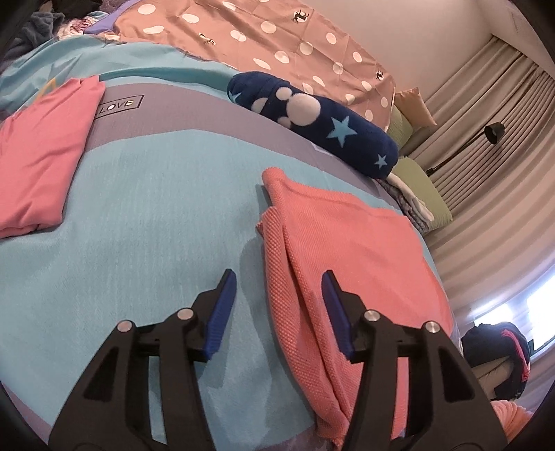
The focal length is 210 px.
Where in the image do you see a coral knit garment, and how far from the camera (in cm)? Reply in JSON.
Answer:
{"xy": [347, 250], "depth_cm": 18.6}

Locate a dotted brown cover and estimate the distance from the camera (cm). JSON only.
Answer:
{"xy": [260, 38], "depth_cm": 61.0}

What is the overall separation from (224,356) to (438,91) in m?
2.086

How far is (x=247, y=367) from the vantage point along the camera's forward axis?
9.4cm

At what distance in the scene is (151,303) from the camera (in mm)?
95

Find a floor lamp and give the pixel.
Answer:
(493, 132)

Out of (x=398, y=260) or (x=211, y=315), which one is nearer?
(x=211, y=315)

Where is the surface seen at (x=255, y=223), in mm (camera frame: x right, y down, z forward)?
(-16, 3, 158)

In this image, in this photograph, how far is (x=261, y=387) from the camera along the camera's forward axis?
0.089 m

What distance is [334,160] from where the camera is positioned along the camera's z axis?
34.7 centimetres

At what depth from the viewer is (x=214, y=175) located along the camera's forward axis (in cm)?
16.3

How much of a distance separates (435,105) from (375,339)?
1.975 metres

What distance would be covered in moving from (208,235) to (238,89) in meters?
0.342

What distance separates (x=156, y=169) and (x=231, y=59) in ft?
1.760

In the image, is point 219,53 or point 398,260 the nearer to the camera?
point 398,260

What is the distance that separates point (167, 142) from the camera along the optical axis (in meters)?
0.167

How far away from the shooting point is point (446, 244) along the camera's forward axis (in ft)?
3.660

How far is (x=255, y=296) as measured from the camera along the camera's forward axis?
0.122 meters

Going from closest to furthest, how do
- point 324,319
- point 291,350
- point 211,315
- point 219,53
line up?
point 211,315
point 291,350
point 324,319
point 219,53

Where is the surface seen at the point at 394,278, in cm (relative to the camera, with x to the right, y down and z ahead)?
(13.8, 6.8, 21.5)
